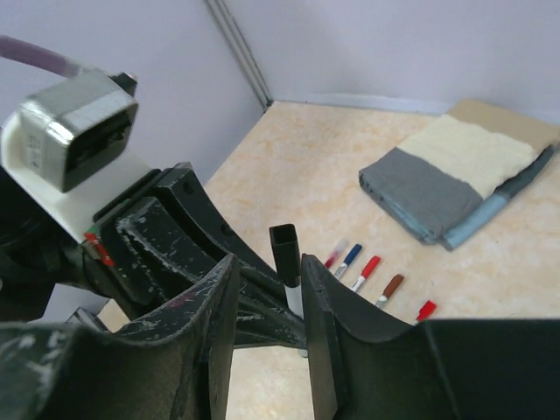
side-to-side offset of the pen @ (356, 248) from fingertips Right 0.132 m.
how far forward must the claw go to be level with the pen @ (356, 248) ~0.240 m.
